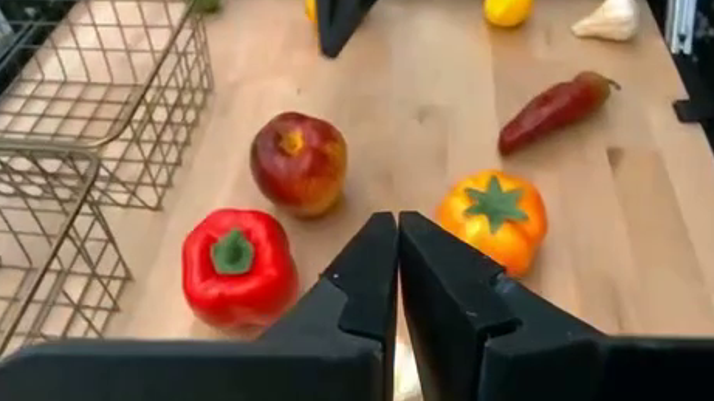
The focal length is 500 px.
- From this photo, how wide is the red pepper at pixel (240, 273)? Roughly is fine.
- approx. 7 cm
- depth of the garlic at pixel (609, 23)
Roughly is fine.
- approx. 56 cm
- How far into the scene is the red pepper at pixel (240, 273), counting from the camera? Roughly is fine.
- approx. 32 cm
